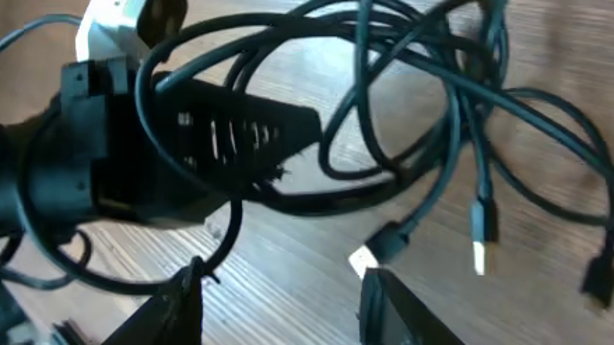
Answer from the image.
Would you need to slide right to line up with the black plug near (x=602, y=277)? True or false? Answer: True
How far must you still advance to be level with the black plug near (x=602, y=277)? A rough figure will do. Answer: About 12 cm
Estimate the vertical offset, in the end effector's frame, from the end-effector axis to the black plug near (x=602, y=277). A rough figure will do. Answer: 11 cm down
